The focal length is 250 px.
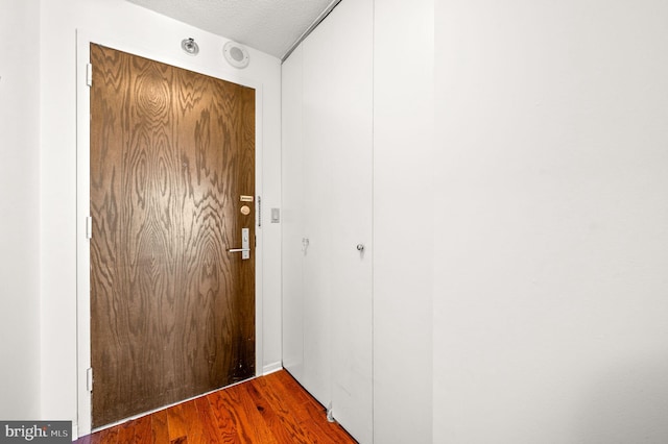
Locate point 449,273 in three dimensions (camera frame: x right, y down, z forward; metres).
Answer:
(0.30, 0.13, 0.66)

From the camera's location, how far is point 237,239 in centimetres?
196

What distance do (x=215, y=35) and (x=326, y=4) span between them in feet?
2.84

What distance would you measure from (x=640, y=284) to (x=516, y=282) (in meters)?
0.18

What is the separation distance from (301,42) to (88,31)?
1.28 metres

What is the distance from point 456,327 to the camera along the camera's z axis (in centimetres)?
64

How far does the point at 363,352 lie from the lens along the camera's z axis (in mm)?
1366

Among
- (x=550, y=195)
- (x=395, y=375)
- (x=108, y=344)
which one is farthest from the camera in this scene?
(x=108, y=344)

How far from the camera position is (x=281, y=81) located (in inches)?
85.2

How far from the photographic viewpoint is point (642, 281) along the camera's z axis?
0.40 meters

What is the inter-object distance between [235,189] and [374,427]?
175 cm

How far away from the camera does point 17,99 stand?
114 centimetres

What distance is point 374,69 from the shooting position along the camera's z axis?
1273mm

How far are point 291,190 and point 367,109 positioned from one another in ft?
3.04

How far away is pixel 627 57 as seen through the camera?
41cm

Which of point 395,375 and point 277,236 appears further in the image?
point 277,236

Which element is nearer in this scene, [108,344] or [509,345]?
[509,345]

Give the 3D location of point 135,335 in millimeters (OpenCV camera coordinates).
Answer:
(-1258, 717, 1605)

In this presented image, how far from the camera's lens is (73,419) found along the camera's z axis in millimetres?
1437

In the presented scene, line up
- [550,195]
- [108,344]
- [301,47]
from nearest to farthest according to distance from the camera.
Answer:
[550,195] → [108,344] → [301,47]

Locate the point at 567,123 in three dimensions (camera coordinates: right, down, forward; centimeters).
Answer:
(44, -18, 47)

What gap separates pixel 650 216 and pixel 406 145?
2.69ft
